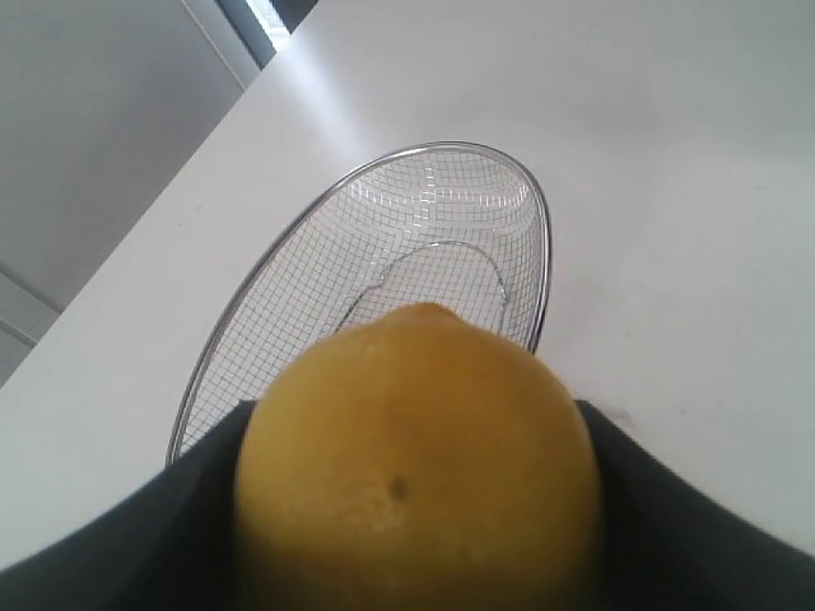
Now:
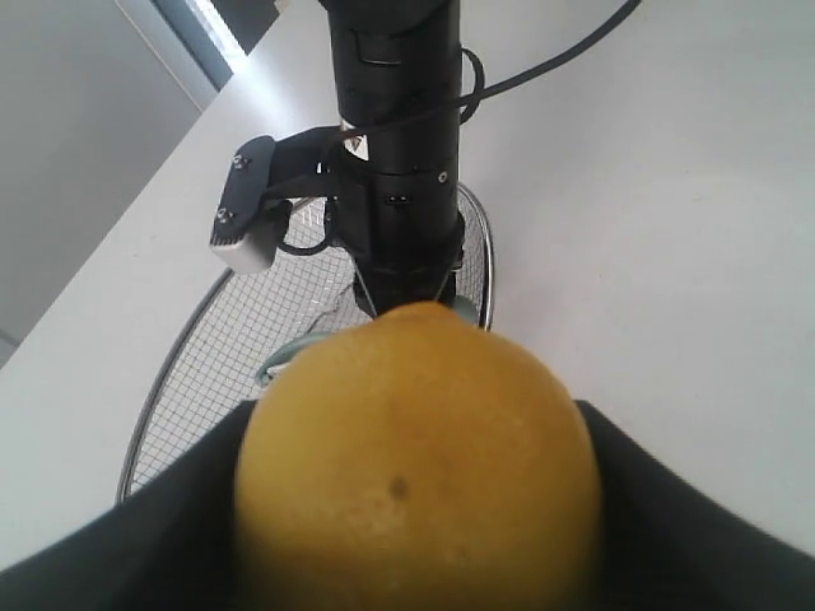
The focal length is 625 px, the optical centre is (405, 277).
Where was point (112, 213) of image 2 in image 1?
[154, 187]
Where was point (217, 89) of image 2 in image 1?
[260, 67]
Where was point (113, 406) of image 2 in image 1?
[159, 372]
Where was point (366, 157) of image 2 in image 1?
moved
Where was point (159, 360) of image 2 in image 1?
[204, 329]
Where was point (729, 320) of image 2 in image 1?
[791, 305]
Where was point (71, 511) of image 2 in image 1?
[118, 471]
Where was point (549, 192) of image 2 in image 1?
[603, 173]
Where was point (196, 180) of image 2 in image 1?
[241, 154]
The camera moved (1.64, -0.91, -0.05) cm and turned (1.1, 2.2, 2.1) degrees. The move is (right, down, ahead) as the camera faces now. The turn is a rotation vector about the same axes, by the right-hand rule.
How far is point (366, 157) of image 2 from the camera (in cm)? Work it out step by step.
Same point in image 1: it moved, so can't triangulate
Depth ≈ 27.2 cm
